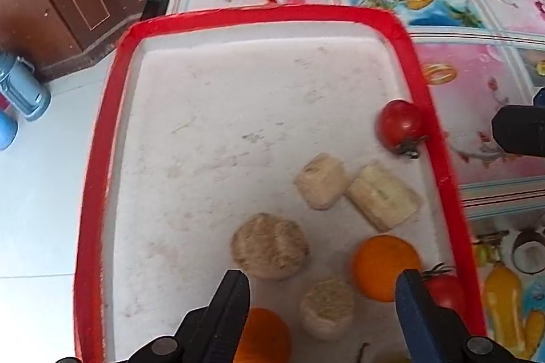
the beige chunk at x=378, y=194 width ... 3 centimeters.
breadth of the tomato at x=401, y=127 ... 3 centimeters.
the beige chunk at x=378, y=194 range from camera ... 18 centimeters.
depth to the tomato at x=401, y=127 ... 20 centimeters.
